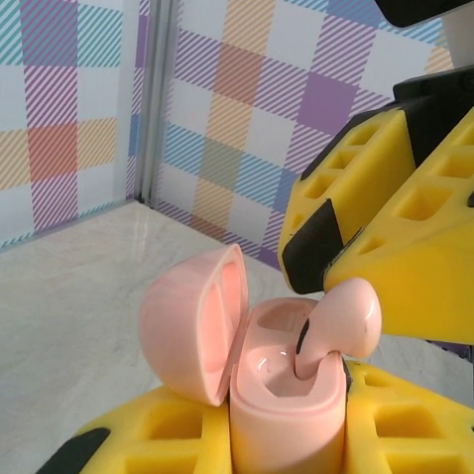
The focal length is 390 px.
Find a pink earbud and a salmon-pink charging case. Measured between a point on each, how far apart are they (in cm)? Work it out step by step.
Pink earbud: pixel (344, 322), depth: about 7.1 cm
Salmon-pink charging case: pixel (209, 347), depth: about 6.6 cm
Difference in the image plane: about 2.4 cm
Depth difference = 7.1 - 6.6 = 0.5 cm
Straight-line distance = sqrt(difference in the image plane^2 + depth difference^2) = sqrt(2.4^2 + 0.5^2) = 2.5 cm
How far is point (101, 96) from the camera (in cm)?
67.4
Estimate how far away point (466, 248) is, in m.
0.075
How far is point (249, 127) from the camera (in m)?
0.736
